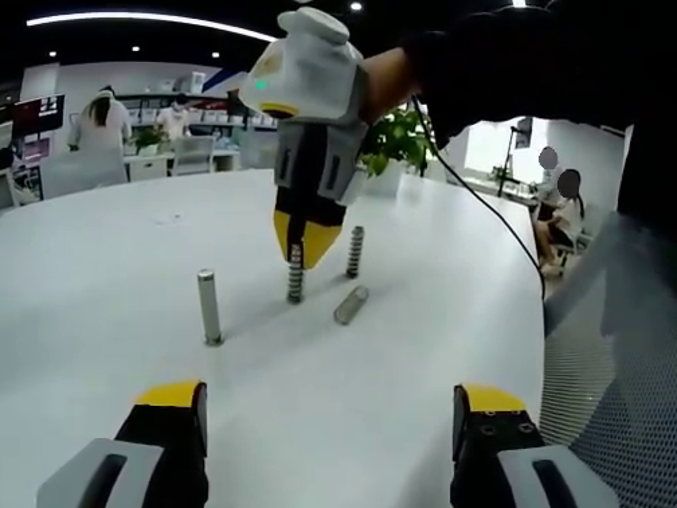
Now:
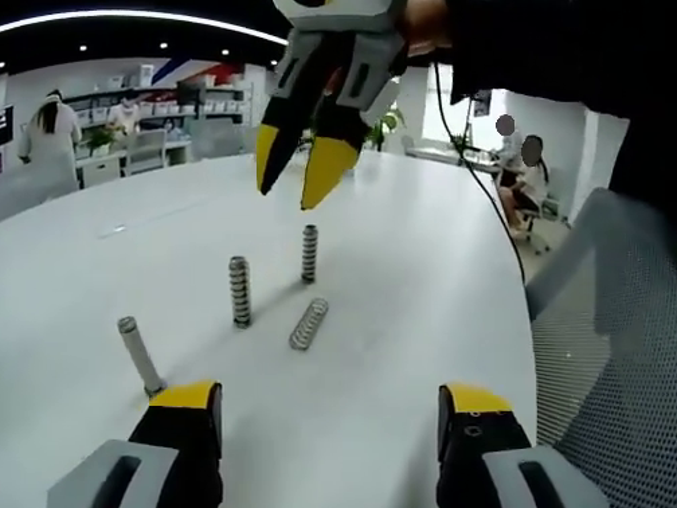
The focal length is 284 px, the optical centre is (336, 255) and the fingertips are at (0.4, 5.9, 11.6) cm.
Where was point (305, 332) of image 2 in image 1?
[347, 311]
